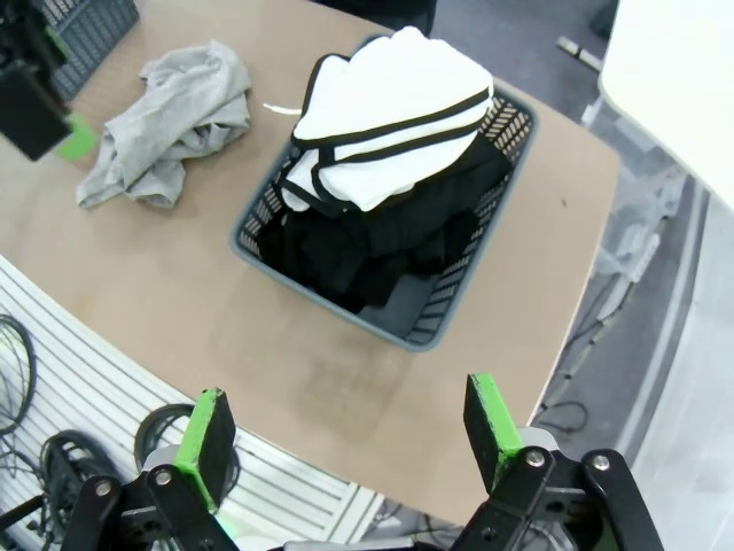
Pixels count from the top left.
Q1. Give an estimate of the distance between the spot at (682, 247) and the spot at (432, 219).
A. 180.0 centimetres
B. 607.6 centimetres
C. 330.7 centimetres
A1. A

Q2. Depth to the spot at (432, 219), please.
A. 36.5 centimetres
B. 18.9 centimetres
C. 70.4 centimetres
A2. A

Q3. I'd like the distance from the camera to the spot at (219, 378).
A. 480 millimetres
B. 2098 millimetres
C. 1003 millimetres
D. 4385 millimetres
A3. A

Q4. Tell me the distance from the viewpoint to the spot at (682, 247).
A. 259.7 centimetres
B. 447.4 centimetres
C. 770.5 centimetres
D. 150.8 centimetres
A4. D

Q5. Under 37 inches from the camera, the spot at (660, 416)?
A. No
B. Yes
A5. A

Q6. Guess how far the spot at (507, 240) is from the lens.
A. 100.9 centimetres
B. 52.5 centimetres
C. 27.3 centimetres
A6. B

